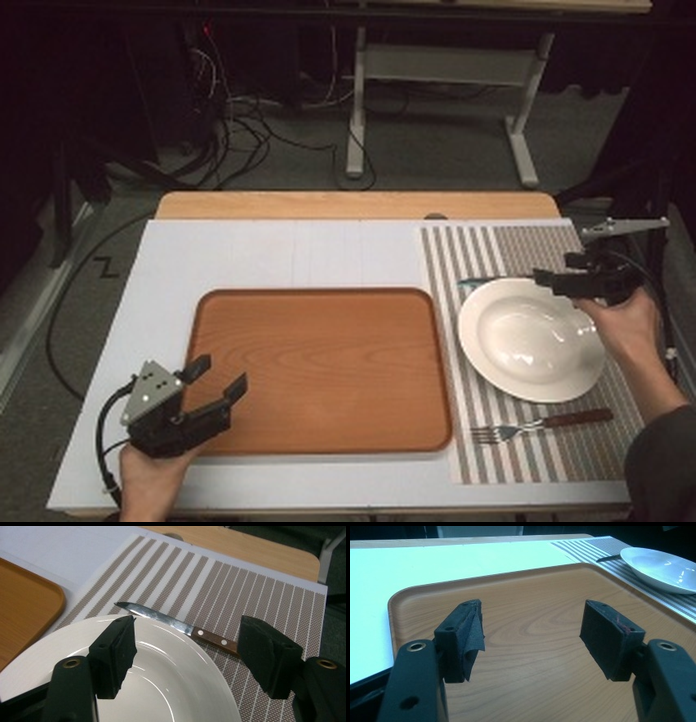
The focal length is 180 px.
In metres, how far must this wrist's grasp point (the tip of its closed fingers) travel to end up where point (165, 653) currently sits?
0.063

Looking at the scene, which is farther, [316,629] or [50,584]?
[50,584]

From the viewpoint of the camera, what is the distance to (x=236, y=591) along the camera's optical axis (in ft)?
0.789

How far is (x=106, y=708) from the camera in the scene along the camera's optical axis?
166 millimetres

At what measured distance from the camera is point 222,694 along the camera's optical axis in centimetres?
14.6

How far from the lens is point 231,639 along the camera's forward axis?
0.678 ft

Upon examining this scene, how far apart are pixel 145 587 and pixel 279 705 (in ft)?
0.675

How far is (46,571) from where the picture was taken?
0.260 meters

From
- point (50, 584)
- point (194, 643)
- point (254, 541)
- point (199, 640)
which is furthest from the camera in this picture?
point (254, 541)

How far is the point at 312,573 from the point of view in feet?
0.933

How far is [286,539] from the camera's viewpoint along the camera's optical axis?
118.9 centimetres

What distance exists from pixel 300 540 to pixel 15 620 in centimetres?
153.5

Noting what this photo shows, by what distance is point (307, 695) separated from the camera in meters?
0.064

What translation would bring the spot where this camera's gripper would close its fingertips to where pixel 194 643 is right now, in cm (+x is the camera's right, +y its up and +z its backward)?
(1.2, -1.2, -5.3)

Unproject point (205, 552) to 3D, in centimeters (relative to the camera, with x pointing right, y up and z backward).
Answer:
(5.1, 11.2, -27.9)

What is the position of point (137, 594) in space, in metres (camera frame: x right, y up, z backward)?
(-0.047, 0.040, -0.239)

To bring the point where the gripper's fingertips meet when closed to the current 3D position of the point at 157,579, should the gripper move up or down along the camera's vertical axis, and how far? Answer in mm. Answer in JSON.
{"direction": "up", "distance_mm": 69}

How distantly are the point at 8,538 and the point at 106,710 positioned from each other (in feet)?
1.095

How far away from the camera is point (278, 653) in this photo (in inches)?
2.79

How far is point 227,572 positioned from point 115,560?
6.63 inches

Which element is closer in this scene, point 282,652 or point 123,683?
point 282,652

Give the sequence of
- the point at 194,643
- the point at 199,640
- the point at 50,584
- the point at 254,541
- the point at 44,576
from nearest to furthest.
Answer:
the point at 194,643
the point at 199,640
the point at 50,584
the point at 44,576
the point at 254,541

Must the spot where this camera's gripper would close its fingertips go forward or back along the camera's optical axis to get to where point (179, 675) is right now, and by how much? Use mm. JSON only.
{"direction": "forward", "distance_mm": 50}

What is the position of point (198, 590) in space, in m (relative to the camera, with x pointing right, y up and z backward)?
(0.034, 0.046, -0.242)

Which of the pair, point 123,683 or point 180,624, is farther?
point 180,624

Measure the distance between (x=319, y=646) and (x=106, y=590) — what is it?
0.879 ft

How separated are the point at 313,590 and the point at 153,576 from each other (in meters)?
0.222
